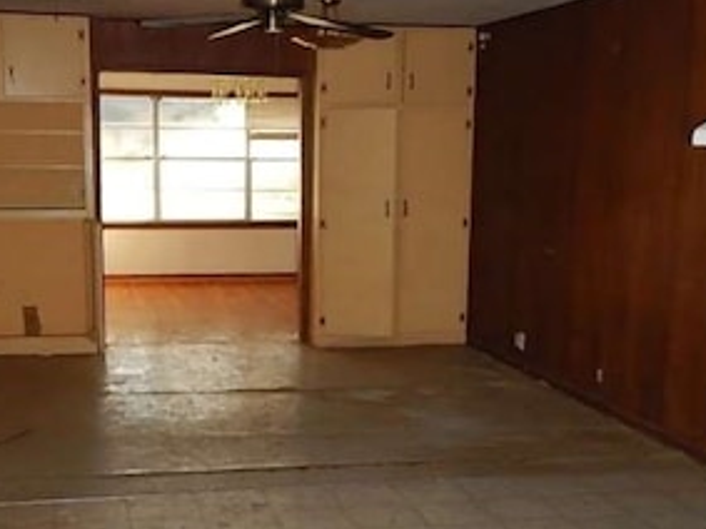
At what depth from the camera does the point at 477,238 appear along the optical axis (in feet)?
25.8

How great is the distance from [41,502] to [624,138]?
11.5 feet

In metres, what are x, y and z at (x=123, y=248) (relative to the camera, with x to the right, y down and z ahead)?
(-2.33, -0.15, 11.04)

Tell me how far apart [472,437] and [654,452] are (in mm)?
871

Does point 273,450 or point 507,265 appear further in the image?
point 507,265

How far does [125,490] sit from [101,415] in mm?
1337

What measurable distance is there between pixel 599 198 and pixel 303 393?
6.54 feet

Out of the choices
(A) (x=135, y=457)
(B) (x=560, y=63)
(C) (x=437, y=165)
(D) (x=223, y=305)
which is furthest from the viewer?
(D) (x=223, y=305)

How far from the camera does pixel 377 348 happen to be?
7756 mm

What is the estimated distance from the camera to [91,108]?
24.4 feet

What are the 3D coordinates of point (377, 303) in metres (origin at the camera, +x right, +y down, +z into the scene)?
(0.18, 0.29, 7.86)

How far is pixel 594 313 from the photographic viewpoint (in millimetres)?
6161

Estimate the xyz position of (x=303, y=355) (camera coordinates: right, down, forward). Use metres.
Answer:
(-0.35, 0.63, 7.50)

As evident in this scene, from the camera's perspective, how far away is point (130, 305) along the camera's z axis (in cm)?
972

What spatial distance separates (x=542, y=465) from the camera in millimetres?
4978

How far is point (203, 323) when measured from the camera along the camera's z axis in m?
8.80

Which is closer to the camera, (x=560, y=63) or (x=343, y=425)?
(x=343, y=425)

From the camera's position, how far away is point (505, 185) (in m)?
7.39

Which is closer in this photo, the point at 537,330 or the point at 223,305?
the point at 537,330

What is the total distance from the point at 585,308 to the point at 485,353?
1464 millimetres

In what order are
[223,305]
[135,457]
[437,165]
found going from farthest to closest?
1. [223,305]
2. [437,165]
3. [135,457]

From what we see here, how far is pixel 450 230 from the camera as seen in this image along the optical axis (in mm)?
7930

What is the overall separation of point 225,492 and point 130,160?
7.30 metres
